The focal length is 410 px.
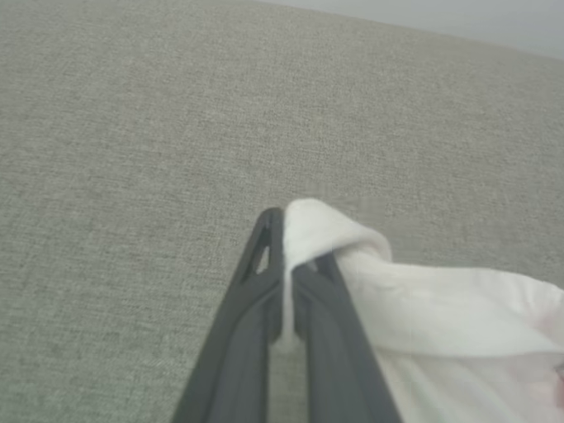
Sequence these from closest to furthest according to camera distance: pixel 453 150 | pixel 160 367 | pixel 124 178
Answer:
pixel 160 367
pixel 124 178
pixel 453 150

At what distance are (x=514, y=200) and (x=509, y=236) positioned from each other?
0.090ft

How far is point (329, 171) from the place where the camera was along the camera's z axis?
0.684 ft

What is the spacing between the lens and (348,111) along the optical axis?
0.802ft

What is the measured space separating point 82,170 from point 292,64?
154 millimetres

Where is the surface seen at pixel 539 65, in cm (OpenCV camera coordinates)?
(22.2, -12.6, 32.7)

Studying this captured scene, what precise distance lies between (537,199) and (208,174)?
176mm

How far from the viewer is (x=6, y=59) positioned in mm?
243

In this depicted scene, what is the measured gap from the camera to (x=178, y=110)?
22.7 cm

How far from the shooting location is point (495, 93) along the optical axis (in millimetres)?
285

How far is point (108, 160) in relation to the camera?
197 mm

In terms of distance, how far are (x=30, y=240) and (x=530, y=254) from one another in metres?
0.222

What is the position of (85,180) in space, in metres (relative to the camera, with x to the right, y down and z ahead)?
(-0.089, -0.014, 0.188)

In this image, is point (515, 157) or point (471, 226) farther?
point (515, 157)

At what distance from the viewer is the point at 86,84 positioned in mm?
234

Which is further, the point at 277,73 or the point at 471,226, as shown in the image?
the point at 277,73

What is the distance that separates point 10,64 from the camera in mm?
241

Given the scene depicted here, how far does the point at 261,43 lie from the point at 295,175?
140mm

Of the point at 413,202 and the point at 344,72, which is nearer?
the point at 413,202

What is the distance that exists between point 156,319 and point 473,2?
557 millimetres

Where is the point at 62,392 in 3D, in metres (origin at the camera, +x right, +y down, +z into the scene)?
(-0.071, 0.058, 0.135)

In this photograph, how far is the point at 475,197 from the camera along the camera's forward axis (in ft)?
0.683

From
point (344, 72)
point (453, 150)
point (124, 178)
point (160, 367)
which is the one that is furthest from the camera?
point (344, 72)
